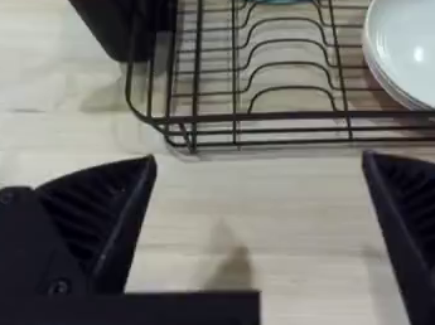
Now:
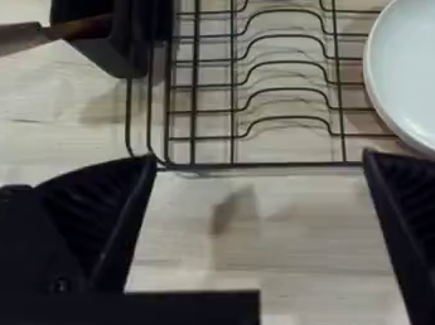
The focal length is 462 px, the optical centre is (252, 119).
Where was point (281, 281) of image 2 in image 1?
[290, 265]
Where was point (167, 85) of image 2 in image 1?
[168, 74]
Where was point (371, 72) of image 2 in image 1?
[370, 42]
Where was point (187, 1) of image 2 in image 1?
[190, 3]
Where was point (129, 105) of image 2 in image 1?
[130, 92]
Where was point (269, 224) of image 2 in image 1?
[275, 206]
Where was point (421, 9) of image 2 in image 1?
out of view
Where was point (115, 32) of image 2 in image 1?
out of view
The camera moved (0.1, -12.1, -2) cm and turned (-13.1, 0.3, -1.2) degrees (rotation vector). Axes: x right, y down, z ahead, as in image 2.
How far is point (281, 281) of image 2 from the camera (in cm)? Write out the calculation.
Same point in image 1: (290, 265)
Lens distortion: small
With the camera's turn undone = (290, 265) rotated by (13.1, -0.3, 1.2) degrees = (284, 156)
Disparity in y = 156 - 281 = -125 px
Pixels from centre = 156 - 119 = 37 px
Depth = (focal length * move down - pixels from centre * move ahead) / disparity = (462 * (-12.1) - 37 * (-2)) / (-125) = (-5590.2 - (-74)) / (-125) = -5516.2 / (-125) = 44.1 cm
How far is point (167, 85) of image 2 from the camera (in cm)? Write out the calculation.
Same point in image 1: (168, 74)
Lens distortion: small
With the camera's turn undone = (168, 74) rotated by (13.1, -0.3, 1.2) degrees = (163, -39)
Disparity in y = -39 - 85 = -124 px
Pixels from centre = -39 - 119 = -158 px
Depth = (focal length * move down - pixels from centre * move ahead) / disparity = (462 * (-12.1) - (-158) * (-2)) / (-124) = (-5590.2 - 316) / (-124) = -5906.2 / (-124) = 47.6 cm
